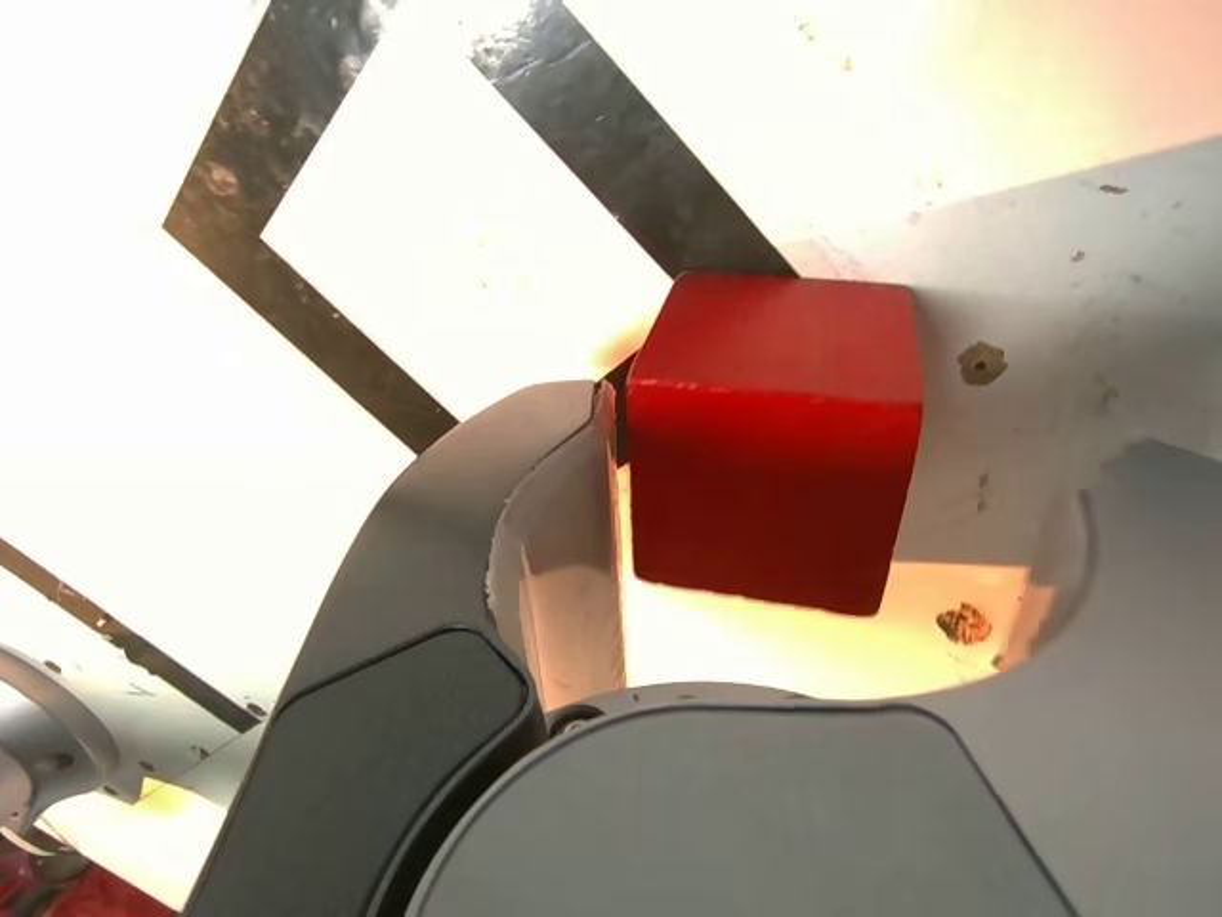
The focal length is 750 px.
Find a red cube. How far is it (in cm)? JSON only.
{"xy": [774, 386], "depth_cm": 9.8}
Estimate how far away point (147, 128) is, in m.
0.15
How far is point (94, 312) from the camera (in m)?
0.18
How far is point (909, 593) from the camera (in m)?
0.16
